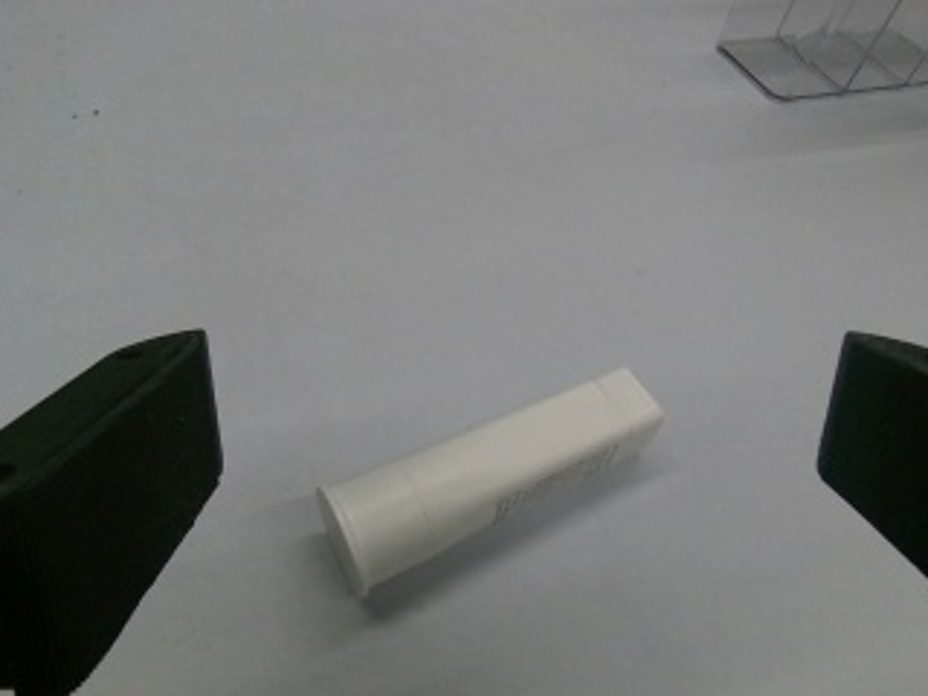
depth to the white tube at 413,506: 6 inches.
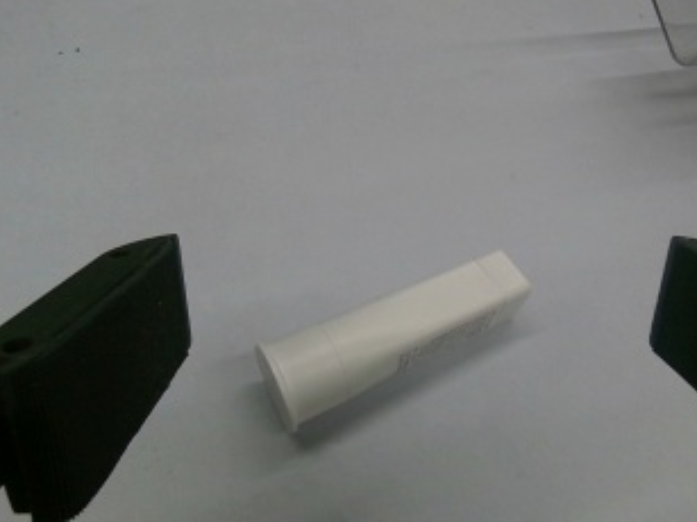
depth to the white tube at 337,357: 6 inches.
